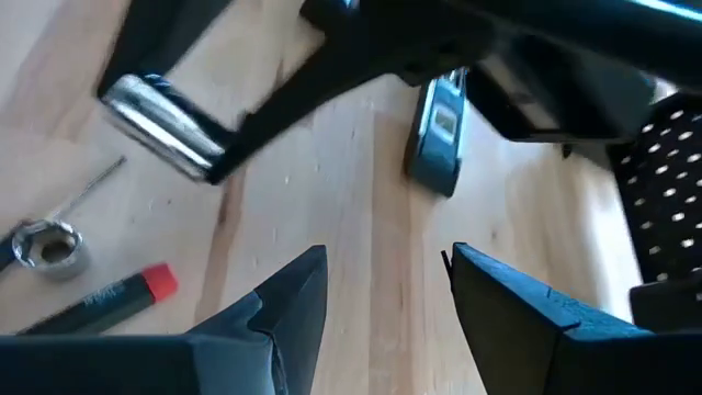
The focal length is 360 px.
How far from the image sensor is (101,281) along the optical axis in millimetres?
138

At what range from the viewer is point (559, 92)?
10.6 cm

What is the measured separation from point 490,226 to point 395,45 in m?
0.219

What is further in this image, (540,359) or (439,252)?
(439,252)

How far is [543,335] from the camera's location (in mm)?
60

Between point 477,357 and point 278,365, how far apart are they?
0.167 ft

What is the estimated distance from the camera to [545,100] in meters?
0.105

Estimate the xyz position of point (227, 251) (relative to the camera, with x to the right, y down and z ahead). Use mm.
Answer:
(-62, 25, 167)

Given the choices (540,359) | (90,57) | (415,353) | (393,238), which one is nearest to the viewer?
(540,359)

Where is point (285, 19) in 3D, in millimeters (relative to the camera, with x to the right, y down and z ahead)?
(-49, -122, 240)

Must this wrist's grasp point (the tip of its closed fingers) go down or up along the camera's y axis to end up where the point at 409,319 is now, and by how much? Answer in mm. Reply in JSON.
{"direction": "down", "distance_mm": 52}

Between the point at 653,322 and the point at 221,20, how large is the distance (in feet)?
1.068

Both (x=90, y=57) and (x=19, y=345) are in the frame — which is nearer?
(x=19, y=345)

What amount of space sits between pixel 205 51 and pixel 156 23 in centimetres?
13.3

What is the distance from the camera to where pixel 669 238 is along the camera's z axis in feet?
1.060

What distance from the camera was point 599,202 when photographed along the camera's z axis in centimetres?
38.3

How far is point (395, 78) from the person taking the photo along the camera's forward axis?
27.7 cm

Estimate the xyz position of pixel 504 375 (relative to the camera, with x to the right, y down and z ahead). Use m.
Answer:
(0.031, 0.037, 0.074)

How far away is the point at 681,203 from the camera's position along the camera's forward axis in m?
0.323

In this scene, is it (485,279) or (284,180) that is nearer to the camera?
(485,279)

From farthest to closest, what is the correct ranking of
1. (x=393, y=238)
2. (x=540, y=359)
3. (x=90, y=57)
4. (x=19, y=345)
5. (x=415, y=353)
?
1. (x=393, y=238)
2. (x=415, y=353)
3. (x=90, y=57)
4. (x=540, y=359)
5. (x=19, y=345)

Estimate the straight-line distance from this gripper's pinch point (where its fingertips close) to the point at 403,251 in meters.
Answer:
0.114

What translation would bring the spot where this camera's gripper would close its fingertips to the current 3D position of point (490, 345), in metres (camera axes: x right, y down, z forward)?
(0.019, 0.014, -0.030)

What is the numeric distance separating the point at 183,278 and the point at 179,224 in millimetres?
24

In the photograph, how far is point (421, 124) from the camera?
251mm

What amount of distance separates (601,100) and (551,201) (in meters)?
0.275

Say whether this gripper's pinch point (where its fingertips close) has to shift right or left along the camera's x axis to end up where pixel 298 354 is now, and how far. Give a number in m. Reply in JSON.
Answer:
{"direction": "left", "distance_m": 0.023}
